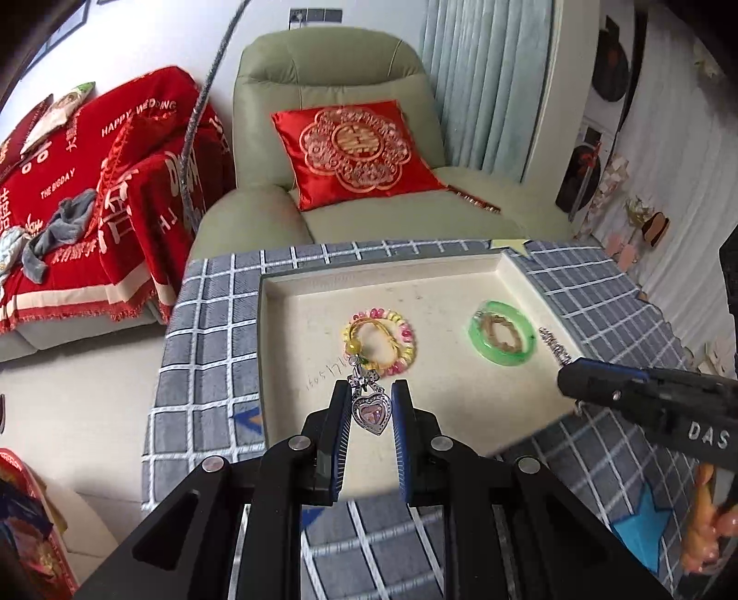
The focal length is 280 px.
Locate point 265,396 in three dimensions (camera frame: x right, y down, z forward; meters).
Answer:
(-0.077, 0.058, 0.188)

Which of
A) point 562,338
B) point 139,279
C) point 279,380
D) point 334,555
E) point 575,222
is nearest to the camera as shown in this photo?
point 334,555

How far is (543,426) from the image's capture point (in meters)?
0.20

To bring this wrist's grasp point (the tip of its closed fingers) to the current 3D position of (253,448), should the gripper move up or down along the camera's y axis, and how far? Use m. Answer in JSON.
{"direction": "down", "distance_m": 0.066}

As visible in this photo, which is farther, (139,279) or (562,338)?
(139,279)

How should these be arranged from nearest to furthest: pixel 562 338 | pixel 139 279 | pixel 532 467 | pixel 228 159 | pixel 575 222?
1. pixel 532 467
2. pixel 562 338
3. pixel 139 279
4. pixel 228 159
5. pixel 575 222

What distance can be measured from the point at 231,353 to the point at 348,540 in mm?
188

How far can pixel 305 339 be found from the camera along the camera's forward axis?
25.3 centimetres

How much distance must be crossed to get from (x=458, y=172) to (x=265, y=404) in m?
0.95

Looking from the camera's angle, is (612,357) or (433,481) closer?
(433,481)

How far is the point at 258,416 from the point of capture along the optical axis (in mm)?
203

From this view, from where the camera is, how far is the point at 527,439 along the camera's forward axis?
0.656 feet

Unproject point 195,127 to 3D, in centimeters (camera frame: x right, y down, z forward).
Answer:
(-35.7, -38.0, 39.7)

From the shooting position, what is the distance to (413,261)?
0.997ft

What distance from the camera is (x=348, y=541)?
14.6 cm

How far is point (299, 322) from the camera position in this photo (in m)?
0.27

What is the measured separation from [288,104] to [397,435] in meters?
0.98

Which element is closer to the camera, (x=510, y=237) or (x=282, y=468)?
(x=282, y=468)

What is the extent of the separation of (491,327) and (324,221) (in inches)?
18.76

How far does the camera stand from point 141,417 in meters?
0.66

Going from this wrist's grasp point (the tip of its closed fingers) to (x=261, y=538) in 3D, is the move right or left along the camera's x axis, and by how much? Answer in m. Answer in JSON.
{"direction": "left", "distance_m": 0.023}

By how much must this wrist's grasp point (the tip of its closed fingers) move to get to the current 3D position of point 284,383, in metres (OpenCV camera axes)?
(-0.072, 0.021, 0.091)

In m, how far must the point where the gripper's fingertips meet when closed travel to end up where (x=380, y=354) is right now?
0.12

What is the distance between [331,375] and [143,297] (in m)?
0.68

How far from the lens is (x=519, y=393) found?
0.23m

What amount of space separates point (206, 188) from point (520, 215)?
1.07 metres

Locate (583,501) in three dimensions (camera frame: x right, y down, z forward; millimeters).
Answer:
(182, 160, 154)
